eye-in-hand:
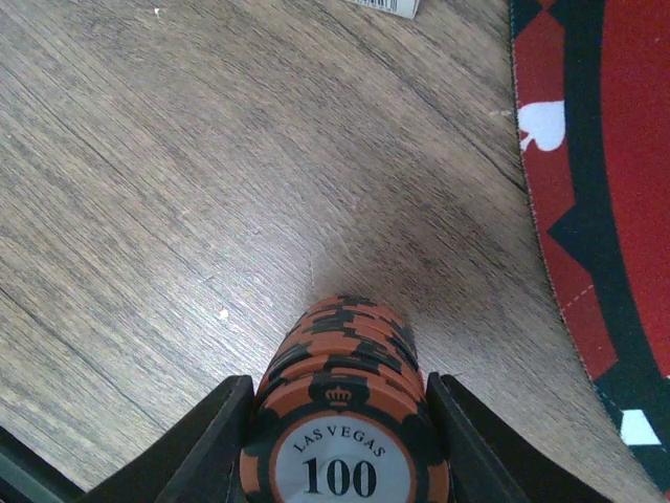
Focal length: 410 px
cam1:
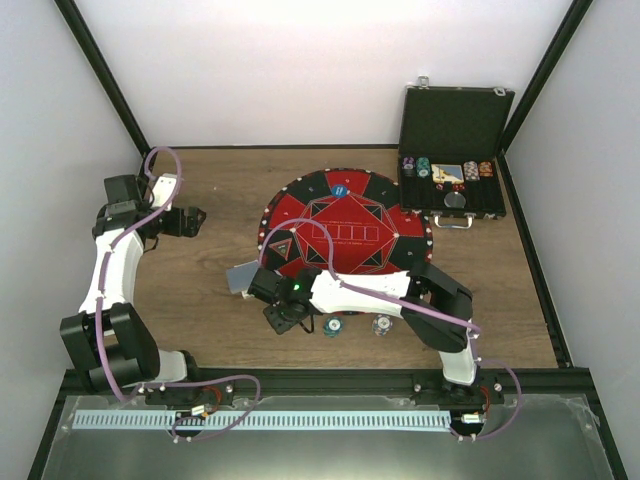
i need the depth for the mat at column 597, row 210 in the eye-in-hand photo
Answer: 11.3 centimetres
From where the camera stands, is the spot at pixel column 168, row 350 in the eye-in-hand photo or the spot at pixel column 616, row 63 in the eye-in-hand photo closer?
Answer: the spot at pixel column 616, row 63 in the eye-in-hand photo
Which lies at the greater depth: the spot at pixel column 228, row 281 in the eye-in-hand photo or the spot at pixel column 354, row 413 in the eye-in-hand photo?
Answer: the spot at pixel column 228, row 281 in the eye-in-hand photo
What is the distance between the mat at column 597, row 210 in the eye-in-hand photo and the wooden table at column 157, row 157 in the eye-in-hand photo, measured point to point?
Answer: 13.1 centimetres
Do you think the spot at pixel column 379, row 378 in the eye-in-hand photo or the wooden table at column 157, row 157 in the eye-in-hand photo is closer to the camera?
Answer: the spot at pixel column 379, row 378 in the eye-in-hand photo
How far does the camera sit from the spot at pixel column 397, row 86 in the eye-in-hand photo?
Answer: 11.6 centimetres
